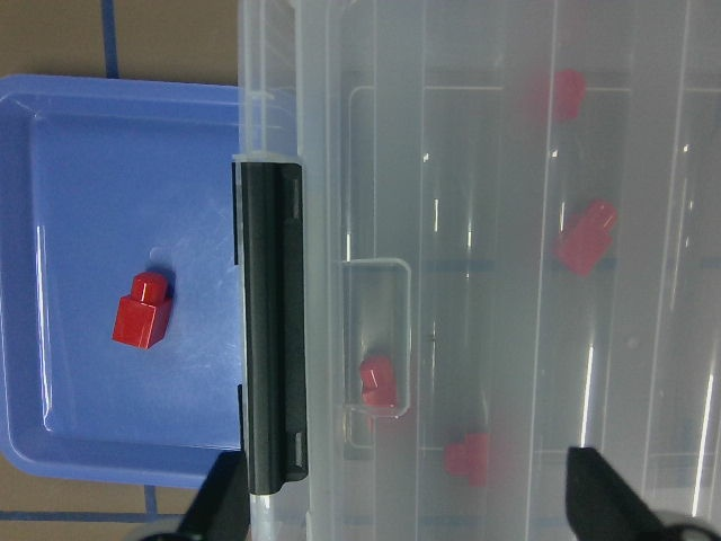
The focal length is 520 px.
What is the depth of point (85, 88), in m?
0.388
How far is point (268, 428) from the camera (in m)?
0.277
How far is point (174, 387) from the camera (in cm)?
45.5
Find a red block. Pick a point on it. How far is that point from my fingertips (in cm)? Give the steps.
Where the fingertips would meet: at (404, 460), depth ≈ 16.0 cm
Red block: at (143, 310), depth ≈ 41.7 cm
Ahead = object depth - fingertip depth = 41.7 - 16.0 = 25.7 cm
Right of the fingertips ≈ -18.8 cm
Down from the fingertips ≈ -2.7 cm
Straight-line distance = sqrt(ahead^2 + right^2 + down^2) = sqrt(25.7^2 + (-18.8)^2 + (-2.7)^2) = 32.0 cm
